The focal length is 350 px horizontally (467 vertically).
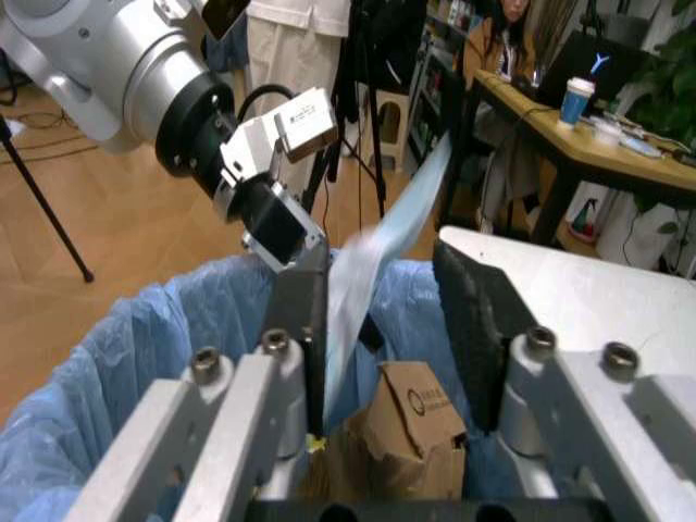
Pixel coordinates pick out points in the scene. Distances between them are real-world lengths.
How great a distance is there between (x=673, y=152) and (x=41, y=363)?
2.302 meters

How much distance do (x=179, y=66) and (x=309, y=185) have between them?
83.1 centimetres

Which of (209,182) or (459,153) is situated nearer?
(209,182)

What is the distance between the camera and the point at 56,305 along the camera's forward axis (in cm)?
129.3

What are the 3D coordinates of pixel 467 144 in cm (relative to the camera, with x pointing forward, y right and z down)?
(198.0, 69.8, -51.7)

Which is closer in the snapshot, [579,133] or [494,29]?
[579,133]

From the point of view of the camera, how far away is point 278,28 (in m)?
0.939

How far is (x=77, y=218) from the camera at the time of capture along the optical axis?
5.456ft

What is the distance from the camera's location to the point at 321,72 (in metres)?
0.986

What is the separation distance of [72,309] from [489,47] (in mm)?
2255

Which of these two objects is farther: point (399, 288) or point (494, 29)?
point (494, 29)

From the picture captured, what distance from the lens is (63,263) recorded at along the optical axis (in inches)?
56.87

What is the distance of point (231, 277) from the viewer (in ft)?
0.787

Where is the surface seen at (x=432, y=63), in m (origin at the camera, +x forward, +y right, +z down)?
(2.793, 0.709, -1.213)

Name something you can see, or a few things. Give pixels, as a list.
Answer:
- blurred pale sheet (381,256)
- brown cardboard carton (420,429)

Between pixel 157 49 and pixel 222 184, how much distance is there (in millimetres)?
79

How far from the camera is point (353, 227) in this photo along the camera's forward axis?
198.0cm

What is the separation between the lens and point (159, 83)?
0.237m
